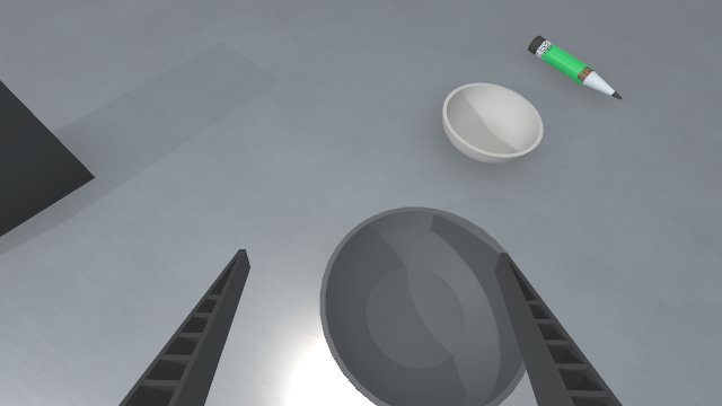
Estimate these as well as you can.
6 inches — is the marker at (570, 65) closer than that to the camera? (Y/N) N.
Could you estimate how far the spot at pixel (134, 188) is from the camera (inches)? 10.3 inches.
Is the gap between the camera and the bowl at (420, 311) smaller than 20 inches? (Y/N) Y.
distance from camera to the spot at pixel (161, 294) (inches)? 8.8 inches.
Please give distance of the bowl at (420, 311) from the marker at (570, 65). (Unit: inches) 11.5 inches.
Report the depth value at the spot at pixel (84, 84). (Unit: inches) 12.3 inches.
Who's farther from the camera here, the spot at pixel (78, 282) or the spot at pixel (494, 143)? The spot at pixel (494, 143).
